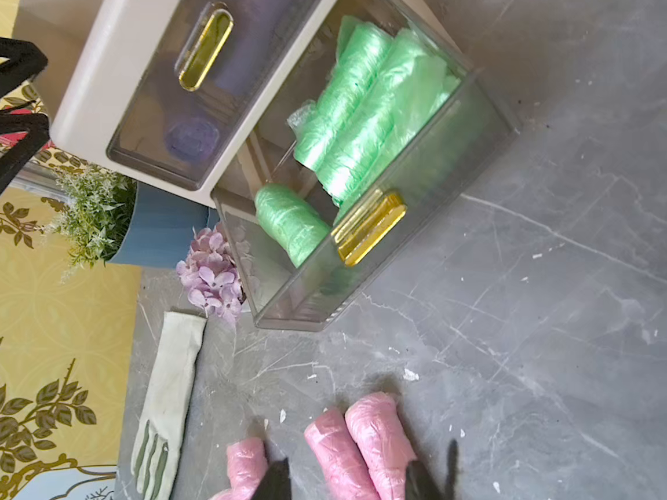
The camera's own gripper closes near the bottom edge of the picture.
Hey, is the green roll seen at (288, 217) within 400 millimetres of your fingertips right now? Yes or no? yes
